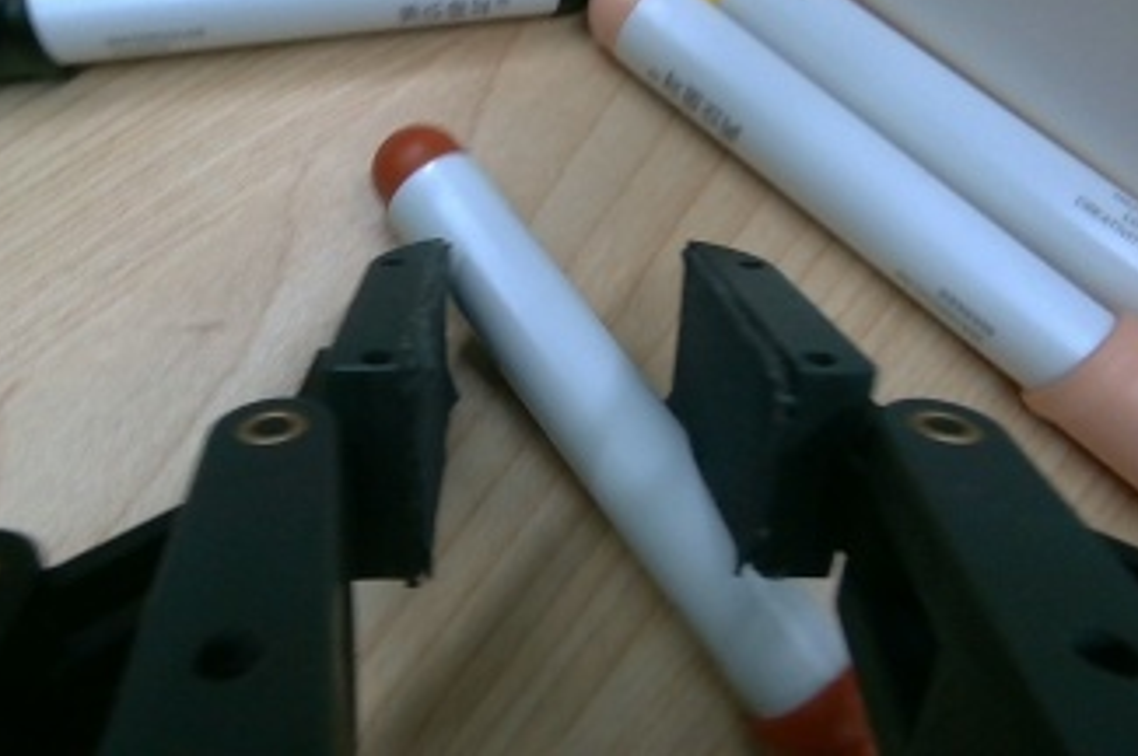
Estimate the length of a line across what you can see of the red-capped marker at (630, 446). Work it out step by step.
Real size ~ 1.5 cm
Edge pixels: (580, 482), (671, 417)
Size in pixels = sqrt((671 - 580)**2 + (482 - 417)**2) = 112 px
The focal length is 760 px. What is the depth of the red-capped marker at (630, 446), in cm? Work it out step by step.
Distance = focal length * real size / size in pixels = 760 * 1.5 / 112 = 10.2 cm
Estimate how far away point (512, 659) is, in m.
0.098
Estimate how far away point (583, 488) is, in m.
0.106
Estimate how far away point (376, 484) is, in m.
0.077
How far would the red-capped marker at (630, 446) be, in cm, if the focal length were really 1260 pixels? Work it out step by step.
Distance = focal length * real size / size in pixels = 1260 * 1.5 / 112 = 16.9 cm
